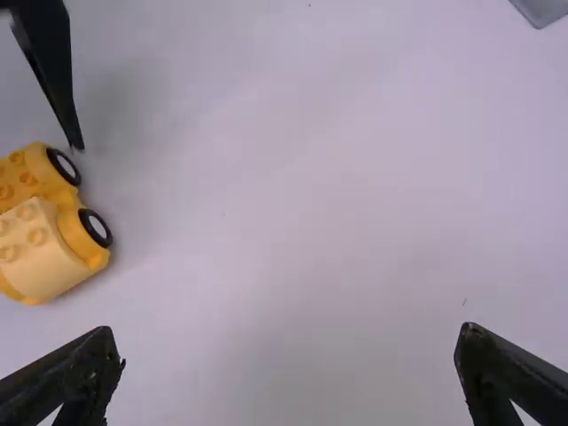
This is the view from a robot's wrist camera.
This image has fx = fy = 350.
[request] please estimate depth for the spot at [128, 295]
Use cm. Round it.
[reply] Approximately 22 cm
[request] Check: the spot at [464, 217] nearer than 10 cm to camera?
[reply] No
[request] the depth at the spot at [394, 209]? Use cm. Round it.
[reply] Approximately 23 cm
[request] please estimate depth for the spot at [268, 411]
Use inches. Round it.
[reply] Approximately 8 in
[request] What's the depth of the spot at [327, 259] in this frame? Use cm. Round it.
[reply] Approximately 22 cm
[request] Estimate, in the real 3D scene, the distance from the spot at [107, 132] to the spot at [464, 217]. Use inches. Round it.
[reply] Approximately 10 in
